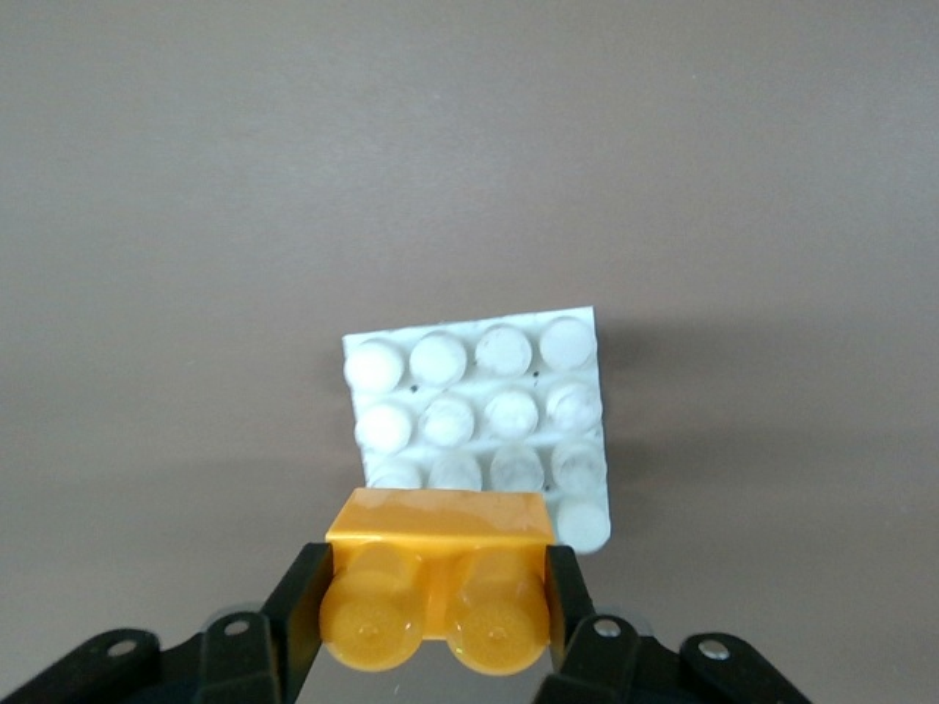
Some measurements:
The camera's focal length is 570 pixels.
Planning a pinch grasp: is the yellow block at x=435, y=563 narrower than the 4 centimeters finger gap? Nope
